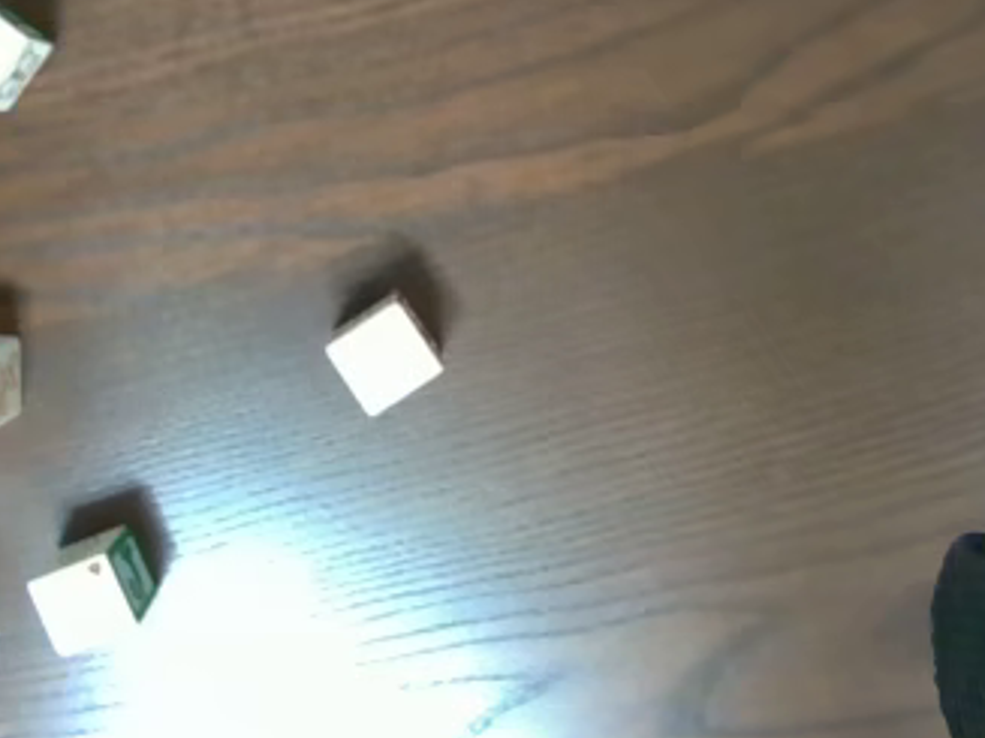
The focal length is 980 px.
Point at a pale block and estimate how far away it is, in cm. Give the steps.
Position in the image: (381, 350)
Opposite edges: (344, 382), (422, 330)
Size in pixels = sqrt((422 - 344)**2 + (382 - 330)**2) = 94 px
Actual size ~ 3.2 cm
Depth = focal length * actual size / size in pixels = 980 * 3.2 / 94 = 33.4 cm
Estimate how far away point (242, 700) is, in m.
0.382
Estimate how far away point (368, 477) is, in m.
0.374
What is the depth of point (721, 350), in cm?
37.2
